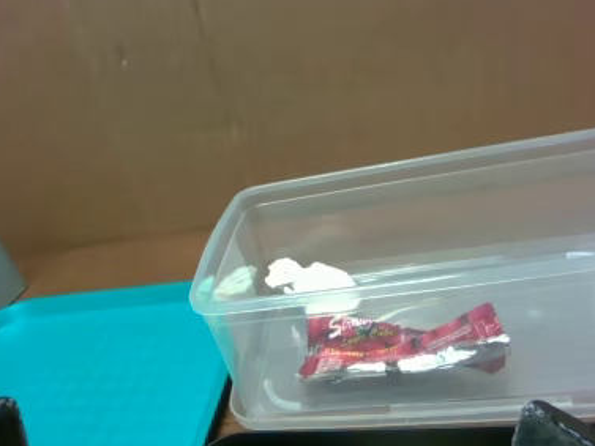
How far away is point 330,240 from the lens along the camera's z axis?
18.00 inches

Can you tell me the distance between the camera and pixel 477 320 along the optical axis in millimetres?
293

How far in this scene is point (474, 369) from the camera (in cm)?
31.0

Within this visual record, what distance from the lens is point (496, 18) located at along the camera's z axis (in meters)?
0.526

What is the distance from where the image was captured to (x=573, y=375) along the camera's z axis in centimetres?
30.3

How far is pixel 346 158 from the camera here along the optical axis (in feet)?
1.978

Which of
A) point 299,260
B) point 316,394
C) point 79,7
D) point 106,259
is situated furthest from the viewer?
point 106,259

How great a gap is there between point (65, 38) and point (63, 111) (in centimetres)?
8.5

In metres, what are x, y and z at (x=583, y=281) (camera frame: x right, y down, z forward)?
(0.141, 0.029, 0.261)

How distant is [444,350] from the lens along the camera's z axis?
31.3cm

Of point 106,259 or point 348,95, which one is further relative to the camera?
point 106,259

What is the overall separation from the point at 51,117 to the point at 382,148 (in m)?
0.401

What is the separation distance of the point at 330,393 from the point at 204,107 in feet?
1.233

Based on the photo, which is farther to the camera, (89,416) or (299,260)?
(299,260)

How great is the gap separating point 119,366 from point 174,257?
7.70 inches

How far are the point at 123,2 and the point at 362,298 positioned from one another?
0.448 meters

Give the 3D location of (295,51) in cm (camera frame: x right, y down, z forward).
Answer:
(-0.3, -18.4, 55.4)

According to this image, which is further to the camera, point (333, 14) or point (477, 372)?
point (333, 14)

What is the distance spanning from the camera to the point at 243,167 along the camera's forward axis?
619 millimetres

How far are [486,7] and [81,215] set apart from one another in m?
0.538

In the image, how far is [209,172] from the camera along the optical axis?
62.5cm

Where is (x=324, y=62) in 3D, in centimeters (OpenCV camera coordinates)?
(2.8, -17.2, 55.7)

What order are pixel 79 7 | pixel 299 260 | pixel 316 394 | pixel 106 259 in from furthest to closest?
pixel 106 259, pixel 79 7, pixel 299 260, pixel 316 394
